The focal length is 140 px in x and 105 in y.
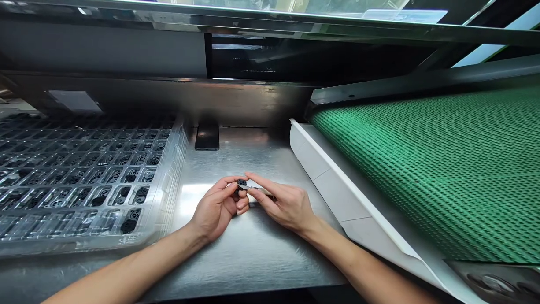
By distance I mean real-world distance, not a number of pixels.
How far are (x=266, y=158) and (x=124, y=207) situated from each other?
383mm

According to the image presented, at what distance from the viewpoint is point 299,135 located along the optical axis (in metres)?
0.451

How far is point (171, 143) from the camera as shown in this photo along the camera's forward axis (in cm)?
30.2

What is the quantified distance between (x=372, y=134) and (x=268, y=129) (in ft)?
1.090

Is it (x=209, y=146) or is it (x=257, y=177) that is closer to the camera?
(x=257, y=177)

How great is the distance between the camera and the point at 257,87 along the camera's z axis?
0.410 meters

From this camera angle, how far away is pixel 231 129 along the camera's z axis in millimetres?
522

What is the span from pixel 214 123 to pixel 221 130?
64mm

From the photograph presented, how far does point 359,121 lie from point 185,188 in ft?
1.515

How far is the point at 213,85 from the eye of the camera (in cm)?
36.5

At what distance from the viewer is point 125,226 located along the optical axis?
166 mm

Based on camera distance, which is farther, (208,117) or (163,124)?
(208,117)

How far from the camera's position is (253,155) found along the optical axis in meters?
0.450

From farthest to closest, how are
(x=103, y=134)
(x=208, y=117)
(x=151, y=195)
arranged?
1. (x=208, y=117)
2. (x=103, y=134)
3. (x=151, y=195)

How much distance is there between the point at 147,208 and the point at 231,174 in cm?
21.1

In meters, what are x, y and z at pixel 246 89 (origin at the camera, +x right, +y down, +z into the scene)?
(-0.069, -0.248, 0.402)

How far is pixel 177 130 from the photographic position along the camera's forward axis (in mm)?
336

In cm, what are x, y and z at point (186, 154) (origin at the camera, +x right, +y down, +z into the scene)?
(-25.4, 0.9, 37.5)

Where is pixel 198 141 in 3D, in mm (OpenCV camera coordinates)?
(-239, -45, 419)

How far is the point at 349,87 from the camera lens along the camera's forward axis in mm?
460

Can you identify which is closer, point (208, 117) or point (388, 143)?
point (388, 143)

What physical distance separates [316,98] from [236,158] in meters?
0.327

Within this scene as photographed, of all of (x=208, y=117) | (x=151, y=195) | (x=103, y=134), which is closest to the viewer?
(x=151, y=195)
